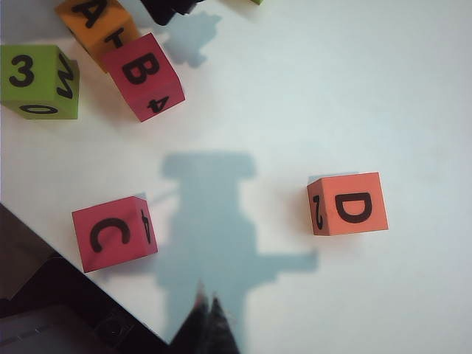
the cube at (95, 24) distance from viewpoint:
0.301 m
estimated depth of the point at (241, 195):
0.335 m
farther of the point at (126, 167) and the point at (360, 221):
The point at (126, 167)
